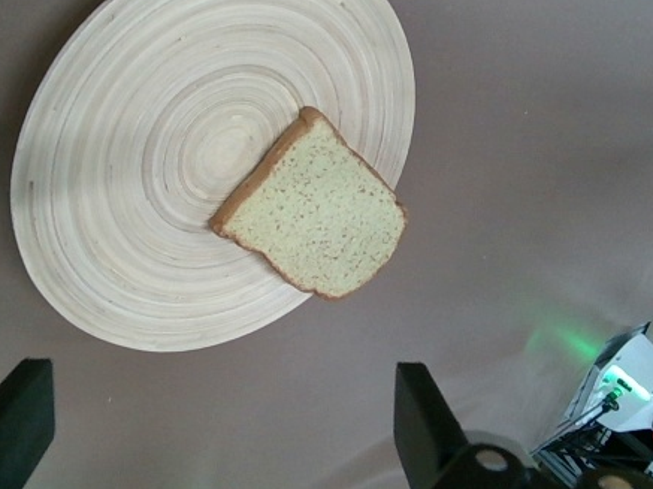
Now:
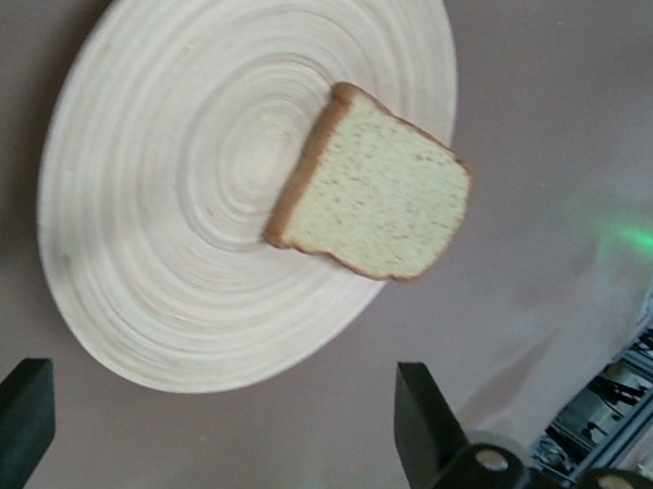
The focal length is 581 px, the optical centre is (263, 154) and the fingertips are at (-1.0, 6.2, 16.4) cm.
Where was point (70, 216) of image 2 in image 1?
[45, 149]
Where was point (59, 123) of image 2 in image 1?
[56, 67]
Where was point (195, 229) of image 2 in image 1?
[149, 197]
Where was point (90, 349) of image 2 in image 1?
[30, 271]
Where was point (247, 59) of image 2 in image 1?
[230, 62]
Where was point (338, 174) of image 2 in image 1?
[287, 184]
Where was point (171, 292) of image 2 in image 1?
[113, 246]
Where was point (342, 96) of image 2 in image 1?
[307, 118]
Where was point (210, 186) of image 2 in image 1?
[172, 164]
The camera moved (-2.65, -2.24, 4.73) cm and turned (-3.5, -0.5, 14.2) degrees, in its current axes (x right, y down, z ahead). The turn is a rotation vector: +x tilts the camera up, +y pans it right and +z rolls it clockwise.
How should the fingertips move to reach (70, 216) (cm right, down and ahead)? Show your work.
In image 1: (45, 149)
Lens distortion: small
Corrected for the turn = (45, 149) rotated by (3.5, 0.5, -14.2) degrees = (52, 167)
Disparity in y = 167 − 216 = -49 px
Pixels from centre = 167 − 154 = 13 px
Depth = (focal length × move down − pixels from centre × move ahead) / disparity = (581 × (-2.24) − 13 × 4.73) / (-49) = (-1301.44 − 61.49) / (-49) = -1362.93 / (-49) = 27.8 cm
Right of the camera = (x − centre x) × depth / focal length = (70 − 263) × 27.8 / 581 = -9.2 cm
Down from the camera = (y − centre y) × depth / focal length = (216 − 154) × 27.8 / 581 = 3.0 cm
Offset = (right, down, depth) − fingertips = (-9.2, 3.0, 27.8) − (-1.0, 6.2, 16.4) = (-8.2, -3.2, 11.4) cm
Is that point where the fingertips would close? no
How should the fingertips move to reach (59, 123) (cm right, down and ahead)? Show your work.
In image 1: (56, 67)
Lens distortion: small
Corrected for the turn = (56, 67) rotated by (3.5, 0.5, -14.2) degrees = (41, 84)
Disparity in y = 84 − 123 = -39 px
Pixels from centre = 84 − 154 = -70 px
Depth = (focal length × move down − pixels from centre × move ahead) / disparity = (581 × (-2.24) − (-70) × 4.73) / (-39) = (-1301.44 − (-331.1)) / (-39) = -970.34 / (-39) = 24.9 cm
Right of the camera = (x − centre x) × depth / focal length = (59 − 263) × 24.9 / 581 = -8.7 cm
Down from the camera = (y − centre y) × depth / focal length = (123 − 154) × 24.9 / 581 = -1.3 cm
Offset = (right, down, depth) − fingertips = (-8.7, -1.3, 24.9) − (-1.0, 6.2, 16.4) = (-7.7, -7.5, 8.5) cm
Is that point where the fingertips would close? no
